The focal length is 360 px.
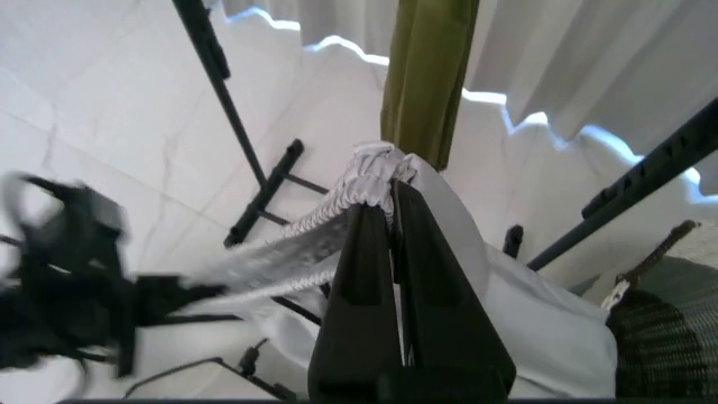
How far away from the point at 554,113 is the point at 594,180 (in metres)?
0.241

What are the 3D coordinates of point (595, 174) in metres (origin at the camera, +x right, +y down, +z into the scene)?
(0.753, -0.080, 1.136)

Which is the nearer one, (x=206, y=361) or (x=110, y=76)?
(x=206, y=361)

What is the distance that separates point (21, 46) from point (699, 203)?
2.473 metres

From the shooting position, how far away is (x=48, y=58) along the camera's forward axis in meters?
1.402

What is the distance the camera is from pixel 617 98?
1.023 metres

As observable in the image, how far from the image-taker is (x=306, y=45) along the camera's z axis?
1395 millimetres

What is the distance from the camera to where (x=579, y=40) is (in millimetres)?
940

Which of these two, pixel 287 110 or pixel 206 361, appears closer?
pixel 206 361

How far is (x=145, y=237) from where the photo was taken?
3.438 ft

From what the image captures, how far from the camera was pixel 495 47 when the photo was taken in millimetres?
1107

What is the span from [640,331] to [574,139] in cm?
60.9

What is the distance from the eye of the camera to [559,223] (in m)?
1.055

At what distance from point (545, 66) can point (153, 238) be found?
1.216 meters

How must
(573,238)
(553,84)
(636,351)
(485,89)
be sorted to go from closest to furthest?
(573,238)
(636,351)
(553,84)
(485,89)

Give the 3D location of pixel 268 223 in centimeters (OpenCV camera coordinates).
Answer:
(-25.6, 6.9, 106.6)

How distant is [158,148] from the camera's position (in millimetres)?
1199

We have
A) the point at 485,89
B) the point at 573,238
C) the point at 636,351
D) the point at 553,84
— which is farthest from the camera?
the point at 485,89

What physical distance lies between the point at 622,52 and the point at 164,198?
131.6 cm

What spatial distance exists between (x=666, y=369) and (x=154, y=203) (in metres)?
1.389

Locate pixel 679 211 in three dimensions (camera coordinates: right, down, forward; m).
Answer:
(0.969, 0.035, 1.075)

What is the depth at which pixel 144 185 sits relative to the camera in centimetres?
113.0

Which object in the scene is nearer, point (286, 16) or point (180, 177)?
point (180, 177)
